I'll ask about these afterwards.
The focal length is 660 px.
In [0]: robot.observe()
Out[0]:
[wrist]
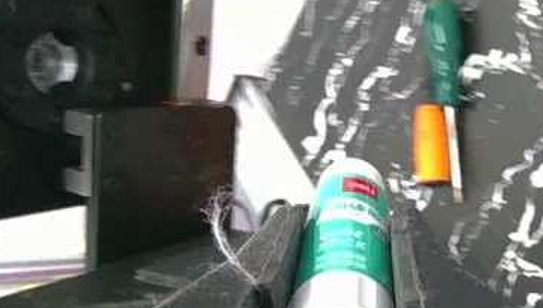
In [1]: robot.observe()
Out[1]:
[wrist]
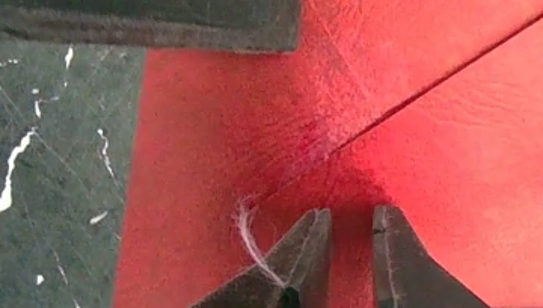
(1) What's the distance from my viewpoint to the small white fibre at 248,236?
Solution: 0.154 metres
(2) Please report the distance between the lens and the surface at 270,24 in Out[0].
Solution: 0.762 metres
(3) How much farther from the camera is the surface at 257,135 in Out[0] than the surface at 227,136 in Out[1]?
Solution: 0.628 metres
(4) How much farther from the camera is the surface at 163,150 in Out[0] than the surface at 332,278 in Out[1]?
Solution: 0.030 metres
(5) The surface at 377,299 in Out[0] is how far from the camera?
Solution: 0.109 metres
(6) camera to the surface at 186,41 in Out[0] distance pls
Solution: 0.196 metres
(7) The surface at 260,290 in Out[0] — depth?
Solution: 0.097 metres
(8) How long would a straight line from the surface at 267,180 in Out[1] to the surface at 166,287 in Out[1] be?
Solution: 0.036 metres
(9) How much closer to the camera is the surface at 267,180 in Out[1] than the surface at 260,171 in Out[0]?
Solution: 0.617 metres
